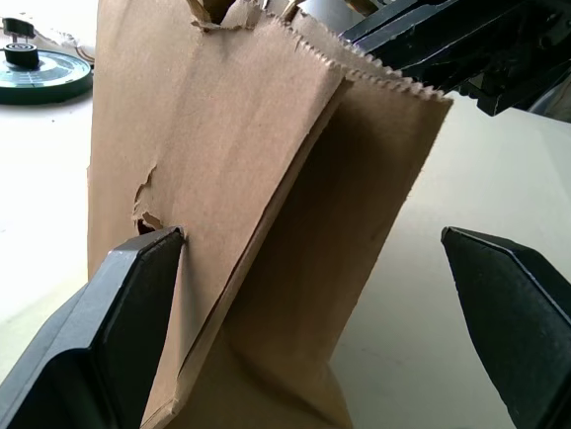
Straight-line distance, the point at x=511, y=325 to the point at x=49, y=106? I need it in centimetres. It comes to 35.4 centimetres.
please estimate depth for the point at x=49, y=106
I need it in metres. Maybe 0.315 metres.
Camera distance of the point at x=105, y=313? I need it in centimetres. Estimated at 6.3 centimetres.
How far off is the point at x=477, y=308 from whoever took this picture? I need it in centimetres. Roughly 8.7 centimetres from the viewpoint.
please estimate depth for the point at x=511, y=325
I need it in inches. Maybe 2.9 inches.
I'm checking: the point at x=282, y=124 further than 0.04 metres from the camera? Yes
